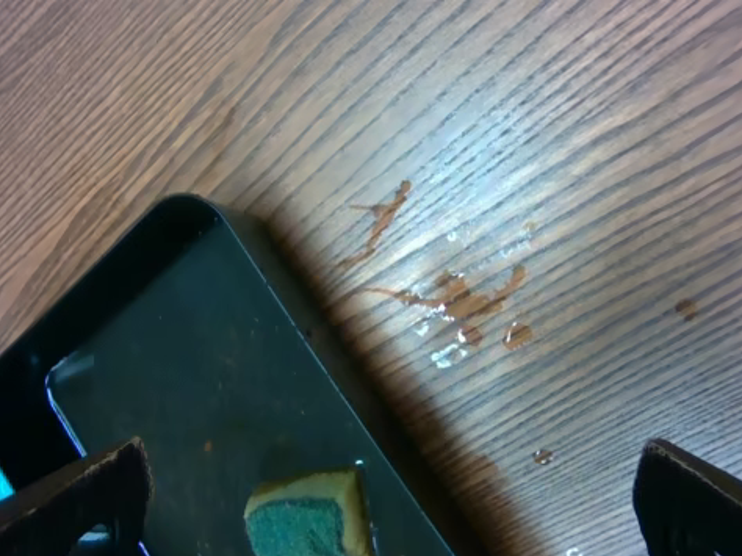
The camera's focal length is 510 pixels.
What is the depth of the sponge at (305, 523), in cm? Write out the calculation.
Physical span ≈ 5.5 cm
Endpoints: (247, 534), (364, 514)
Apparent span = √((364 - 247)² + (534 - 514)²) = 119 px
Depth = focal length · physical span / apparent span = 510 · 5.5 / 119 = 23.6 cm
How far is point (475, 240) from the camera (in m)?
0.218
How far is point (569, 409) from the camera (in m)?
0.215
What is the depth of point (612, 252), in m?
0.203
